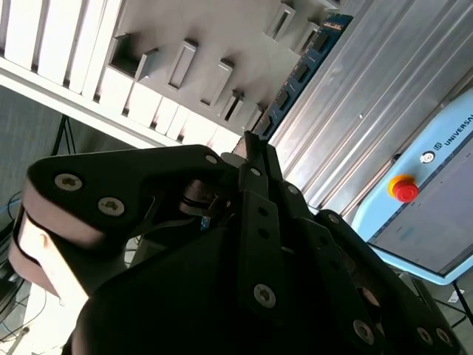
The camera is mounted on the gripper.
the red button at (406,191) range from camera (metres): 0.38
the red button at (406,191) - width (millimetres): 30
